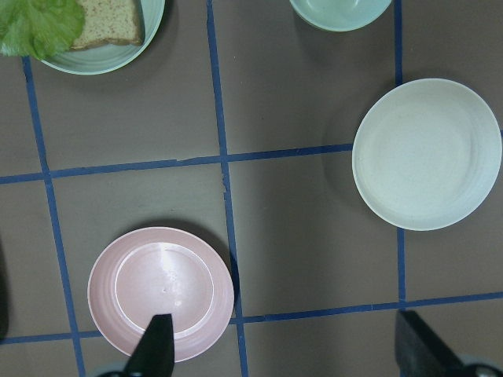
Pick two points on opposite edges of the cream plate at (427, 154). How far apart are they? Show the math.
Actual span ≈ 20.2 cm
Edges: (371, 210), (482, 99)
Apparent span = √((482 - 371)² + (210 - 99)²) = 157 px
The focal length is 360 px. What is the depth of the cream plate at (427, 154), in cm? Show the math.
Depth = focal length · actual span / apparent span = 360 · 20.2 / 157 = 46.3 cm
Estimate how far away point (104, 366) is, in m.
0.549
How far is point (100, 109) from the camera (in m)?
0.485
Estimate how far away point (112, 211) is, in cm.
50.9
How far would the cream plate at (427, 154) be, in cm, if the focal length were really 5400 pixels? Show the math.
Depth = focal length · actual span / apparent span = 5400 · 20.2 / 157 = 694.8 cm
